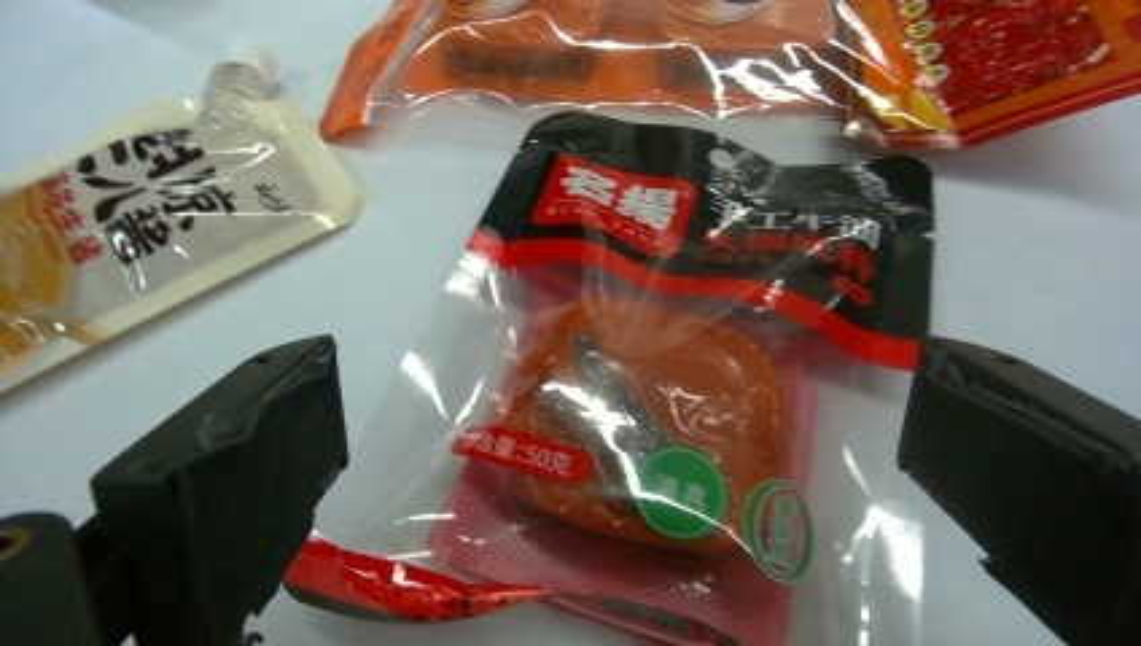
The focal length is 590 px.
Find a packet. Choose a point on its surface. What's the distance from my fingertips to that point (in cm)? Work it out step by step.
Where the fingertips would meet: pixel (615, 356), depth ≈ 11.2 cm
Packet: pixel (601, 399), depth ≈ 12.1 cm
Forward = object depth - fingertip depth = 12.1 - 11.2 = 0.9 cm
Right of the fingertips ≈ -0.2 cm
Down from the fingertips ≈ 0.9 cm
Distance = √(forward² + right² + down²) = √(0.9² + (-0.2)² + 0.9²) = 1.3 cm
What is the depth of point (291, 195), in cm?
18.3
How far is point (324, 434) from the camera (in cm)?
8.4
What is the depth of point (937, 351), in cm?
8.3
